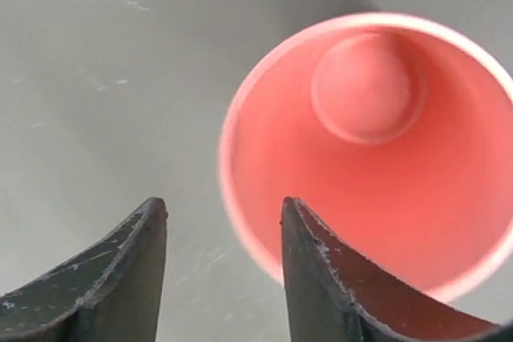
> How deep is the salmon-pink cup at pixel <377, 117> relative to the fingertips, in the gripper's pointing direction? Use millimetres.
Still 99 millimetres.
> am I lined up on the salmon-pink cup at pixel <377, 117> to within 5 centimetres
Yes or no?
no
